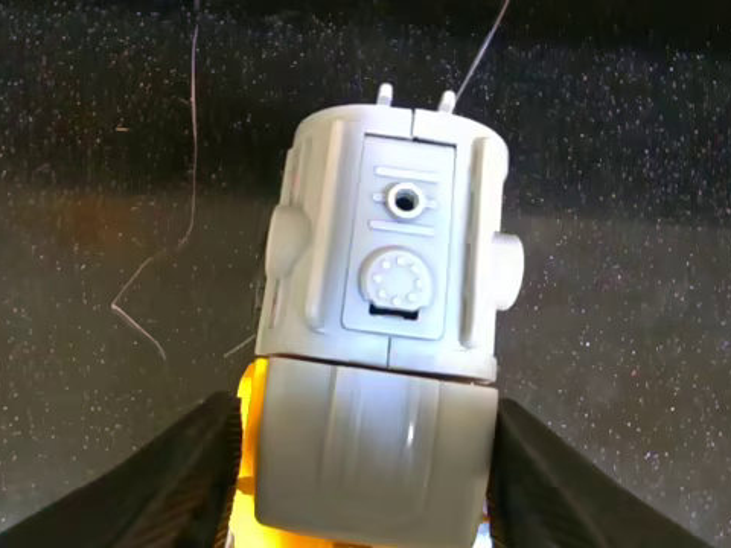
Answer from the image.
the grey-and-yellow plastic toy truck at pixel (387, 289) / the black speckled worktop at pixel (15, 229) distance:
13.2 centimeters
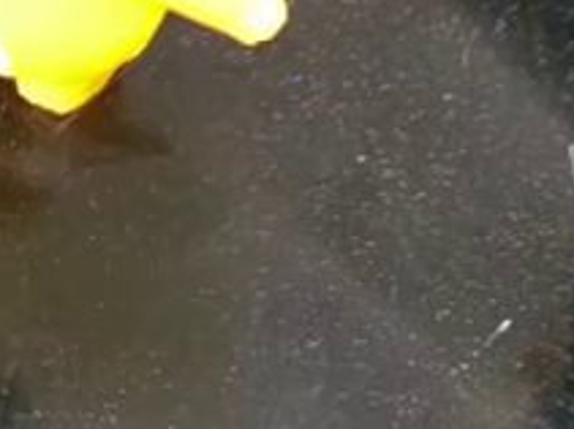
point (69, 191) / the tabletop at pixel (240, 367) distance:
6.4 centimeters
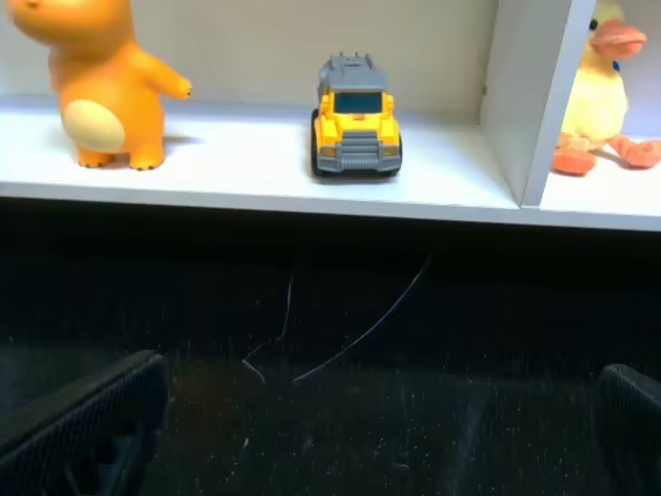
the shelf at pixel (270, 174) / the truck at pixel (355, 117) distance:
7.6 centimeters
